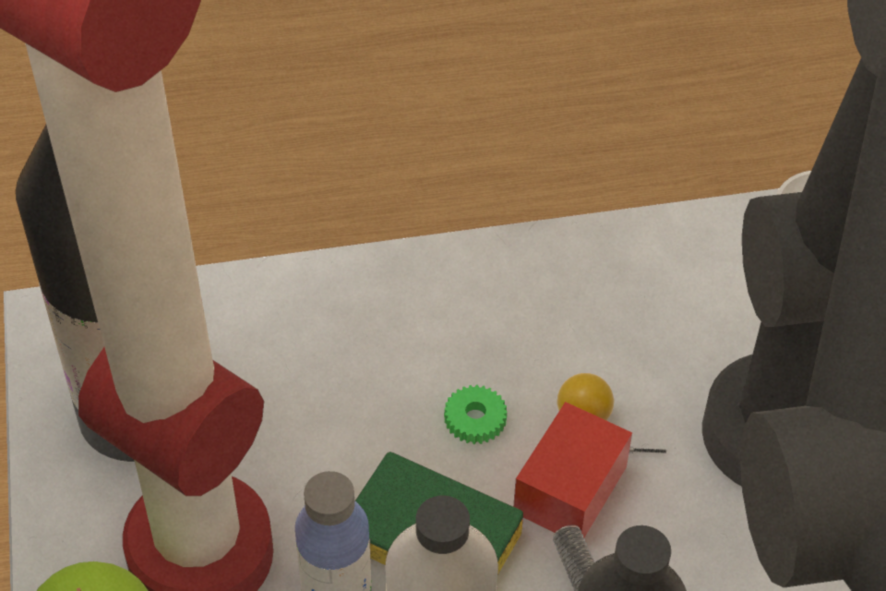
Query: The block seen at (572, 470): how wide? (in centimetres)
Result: 6.0 cm
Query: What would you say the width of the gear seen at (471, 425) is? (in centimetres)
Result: 4.4 cm
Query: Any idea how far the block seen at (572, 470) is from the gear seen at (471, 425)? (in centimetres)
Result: 9.4 cm
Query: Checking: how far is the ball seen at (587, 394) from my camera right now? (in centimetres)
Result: 112.9 cm
